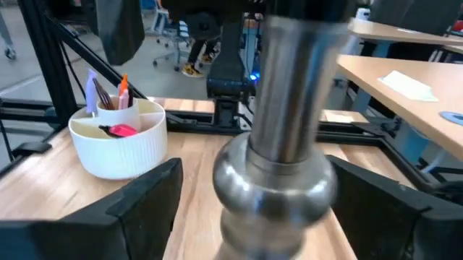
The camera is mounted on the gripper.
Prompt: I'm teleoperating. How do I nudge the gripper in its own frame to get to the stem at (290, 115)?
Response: right 8 millimetres, up 34 millimetres and back 26 millimetres

